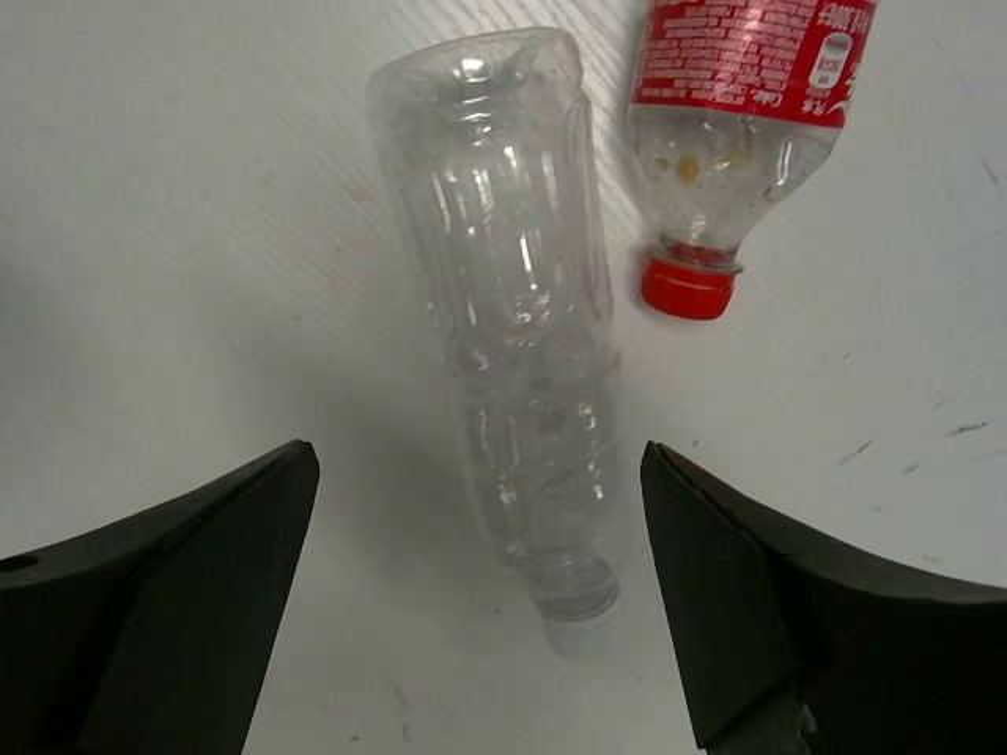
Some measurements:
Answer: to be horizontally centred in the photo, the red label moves left.
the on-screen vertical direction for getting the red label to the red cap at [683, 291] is down
